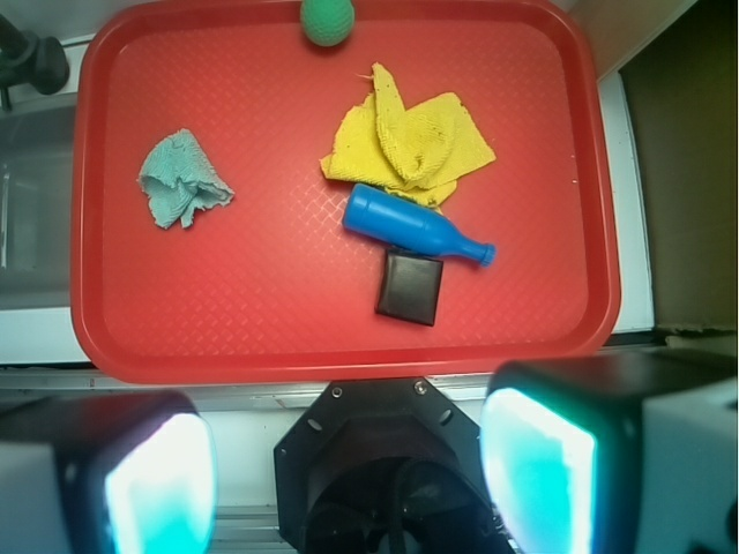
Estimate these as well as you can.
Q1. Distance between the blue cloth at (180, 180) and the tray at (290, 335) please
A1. 133mm

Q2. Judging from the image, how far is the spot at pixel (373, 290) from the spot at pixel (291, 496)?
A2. 155mm

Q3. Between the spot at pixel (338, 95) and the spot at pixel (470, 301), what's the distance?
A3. 187mm

